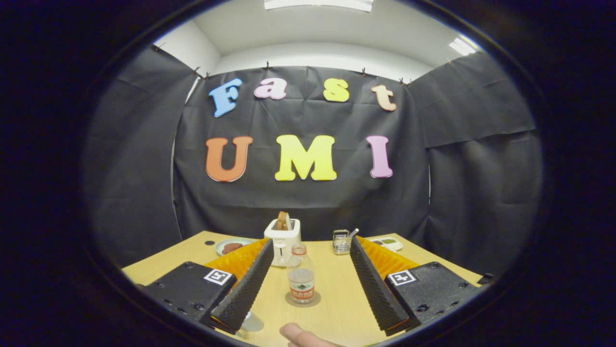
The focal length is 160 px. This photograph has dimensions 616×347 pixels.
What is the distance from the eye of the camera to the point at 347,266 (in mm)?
459

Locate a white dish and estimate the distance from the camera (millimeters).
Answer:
(388,243), 601 millimeters

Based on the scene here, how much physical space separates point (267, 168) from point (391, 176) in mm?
740

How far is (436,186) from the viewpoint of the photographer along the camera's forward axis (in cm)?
84.8

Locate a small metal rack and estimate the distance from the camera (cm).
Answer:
(341, 242), 58.4 cm

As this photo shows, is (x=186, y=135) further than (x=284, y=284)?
Yes

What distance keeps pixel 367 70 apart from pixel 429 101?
2.000ft

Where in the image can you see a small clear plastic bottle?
(301, 274)

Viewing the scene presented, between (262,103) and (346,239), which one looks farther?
(262,103)

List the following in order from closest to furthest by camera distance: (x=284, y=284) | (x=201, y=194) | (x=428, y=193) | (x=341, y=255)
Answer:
(x=284, y=284)
(x=341, y=255)
(x=201, y=194)
(x=428, y=193)

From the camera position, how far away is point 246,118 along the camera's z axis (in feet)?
2.822

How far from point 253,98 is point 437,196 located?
4.805ft

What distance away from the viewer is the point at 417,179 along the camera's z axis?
905 mm

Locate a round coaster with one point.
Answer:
[313, 303]

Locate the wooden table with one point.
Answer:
[331,308]

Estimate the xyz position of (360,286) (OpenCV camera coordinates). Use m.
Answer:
(0.135, 0.350, 0.331)

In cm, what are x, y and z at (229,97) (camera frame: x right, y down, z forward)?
(-59.3, -67.3, 86.8)

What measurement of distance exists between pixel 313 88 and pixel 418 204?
3.805 ft

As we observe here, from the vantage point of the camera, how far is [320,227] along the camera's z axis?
0.827 metres

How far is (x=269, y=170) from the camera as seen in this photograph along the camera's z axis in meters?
0.841

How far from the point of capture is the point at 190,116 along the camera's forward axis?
2.640 feet

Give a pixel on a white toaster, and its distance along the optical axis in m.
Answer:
[283,238], 0.466 m

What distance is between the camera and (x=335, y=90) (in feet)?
3.063
